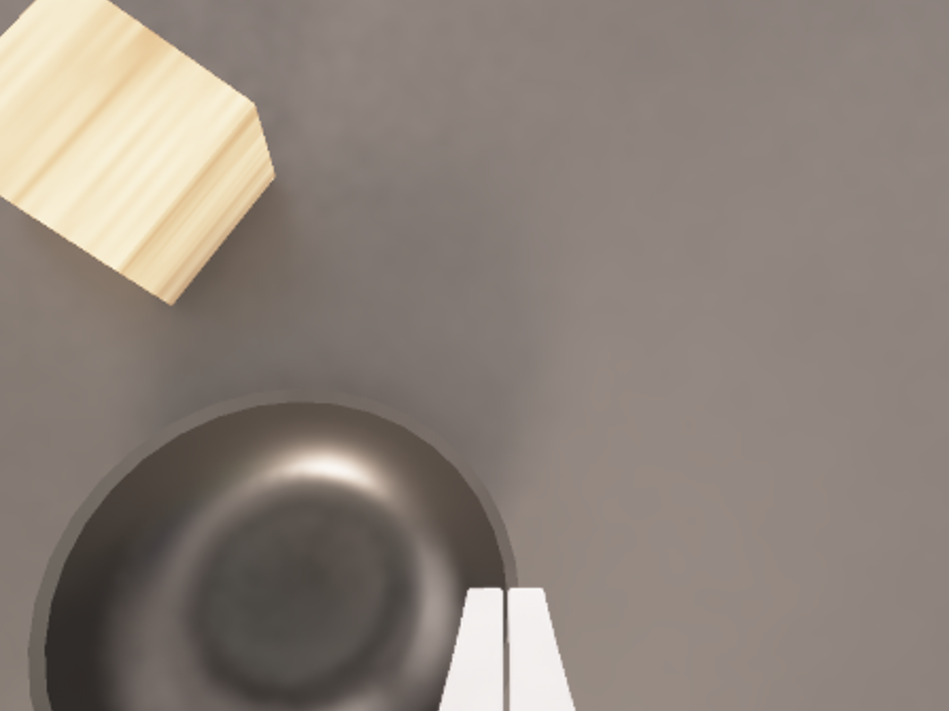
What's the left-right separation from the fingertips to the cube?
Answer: 8.2 cm to the left
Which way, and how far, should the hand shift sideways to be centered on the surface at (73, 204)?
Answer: 8.6 cm to the left
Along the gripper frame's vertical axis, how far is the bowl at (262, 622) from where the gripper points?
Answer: 4.9 cm down
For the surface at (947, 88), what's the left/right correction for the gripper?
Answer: 16.9 cm to the right
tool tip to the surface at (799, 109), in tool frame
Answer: 10.4 cm to the right; 8.1 cm up; 15.7 cm forward
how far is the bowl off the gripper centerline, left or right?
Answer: 6.2 cm to the left
